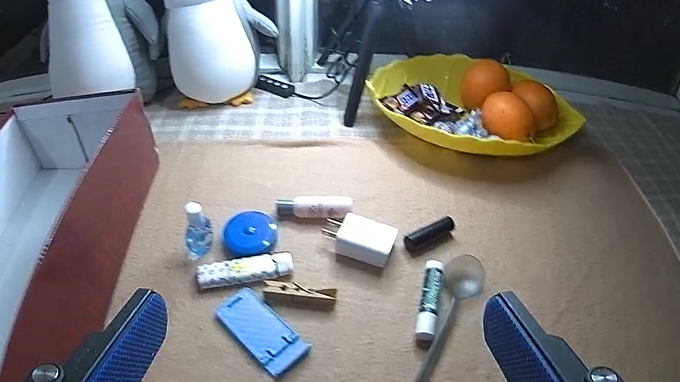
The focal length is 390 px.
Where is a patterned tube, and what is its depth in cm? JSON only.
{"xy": [244, 269], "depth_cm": 31.4}
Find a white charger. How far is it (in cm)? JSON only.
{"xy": [366, 239], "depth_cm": 32.3}
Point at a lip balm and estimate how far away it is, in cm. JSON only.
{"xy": [430, 299], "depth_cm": 29.0}
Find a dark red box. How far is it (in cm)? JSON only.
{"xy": [97, 224], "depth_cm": 27.9}
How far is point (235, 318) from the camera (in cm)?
28.6
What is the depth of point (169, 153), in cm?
44.0
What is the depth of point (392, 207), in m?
0.382
